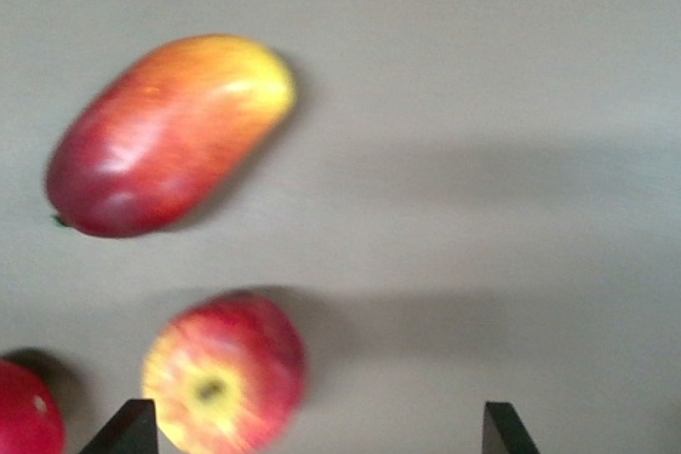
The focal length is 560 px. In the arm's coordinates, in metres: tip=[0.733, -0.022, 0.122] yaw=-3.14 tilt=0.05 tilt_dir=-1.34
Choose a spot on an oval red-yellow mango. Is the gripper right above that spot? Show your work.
Oval red-yellow mango: at (183, 116)
Where the gripper would land: (337, 330)
Gap right in the image ≈ -0.060 m
Gap up in the image ≈ 0.105 m
Image right, in the arm's axes = (cos(yaw), sin(yaw)) = (cos(-3.14), sin(-3.14)) = (-1.000, -0.002)
Image up, in the arm's axes = (-sin(yaw), cos(yaw)) = (0.002, -1.000)
Move = gap right · image right + gap up · image up = -0.060 · (-1.000, -0.002) + 0.105 · (0.002, -1.000) = (0.060, -0.105) m
Target = tip + move = (0.733, -0.022) + (0.060, -0.105) = (0.793, -0.127) m
Length of the move = √(0.060² + (-0.105)²) = 0.121 m
Lined up (within 0.02 m)? 0.121 ≥ 0.02, so no
